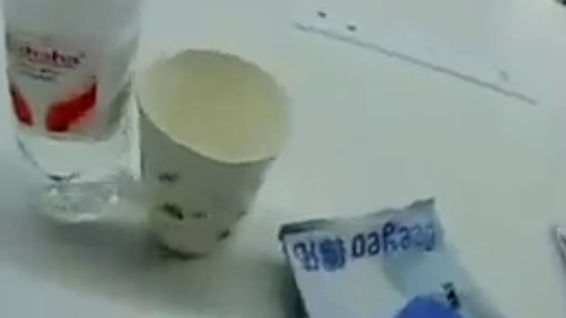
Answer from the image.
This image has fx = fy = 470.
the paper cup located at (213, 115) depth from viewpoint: 19.0 centimetres.
